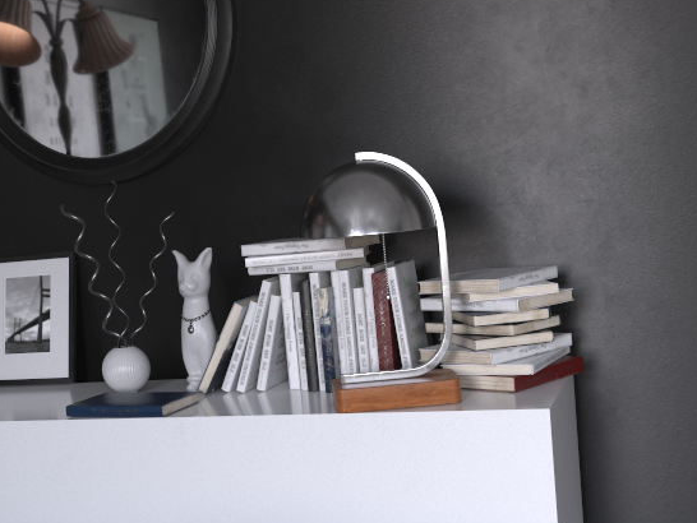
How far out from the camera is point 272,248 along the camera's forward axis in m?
2.97

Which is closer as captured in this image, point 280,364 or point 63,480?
point 63,480

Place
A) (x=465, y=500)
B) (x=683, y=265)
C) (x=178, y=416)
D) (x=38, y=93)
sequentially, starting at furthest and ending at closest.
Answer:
(x=38, y=93)
(x=683, y=265)
(x=178, y=416)
(x=465, y=500)

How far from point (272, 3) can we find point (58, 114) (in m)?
0.75

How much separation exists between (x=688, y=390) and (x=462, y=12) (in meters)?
1.16

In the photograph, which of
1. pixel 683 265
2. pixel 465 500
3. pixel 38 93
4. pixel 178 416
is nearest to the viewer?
pixel 465 500

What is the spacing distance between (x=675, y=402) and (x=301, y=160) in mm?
1206

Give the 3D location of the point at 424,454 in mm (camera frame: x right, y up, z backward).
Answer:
(169, -434, -2546)

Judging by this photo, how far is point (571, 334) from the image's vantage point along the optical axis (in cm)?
291

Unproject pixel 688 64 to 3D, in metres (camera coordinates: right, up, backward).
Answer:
(0.85, 0.49, -2.96)

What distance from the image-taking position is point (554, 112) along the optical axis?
3056 millimetres

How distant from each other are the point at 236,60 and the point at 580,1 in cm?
95

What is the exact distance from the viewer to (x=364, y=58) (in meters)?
3.18

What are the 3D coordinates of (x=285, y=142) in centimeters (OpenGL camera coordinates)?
(-18, 34, -326)

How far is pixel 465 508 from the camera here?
253 cm

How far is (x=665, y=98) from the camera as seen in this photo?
9.77 feet

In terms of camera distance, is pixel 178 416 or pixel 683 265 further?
pixel 683 265

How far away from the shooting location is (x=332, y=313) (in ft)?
9.51

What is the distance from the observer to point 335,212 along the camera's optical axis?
2.52 meters

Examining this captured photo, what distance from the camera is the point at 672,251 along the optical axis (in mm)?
3005

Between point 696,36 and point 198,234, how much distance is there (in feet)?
4.76

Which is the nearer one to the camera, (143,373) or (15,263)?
(143,373)

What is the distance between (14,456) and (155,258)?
0.66m
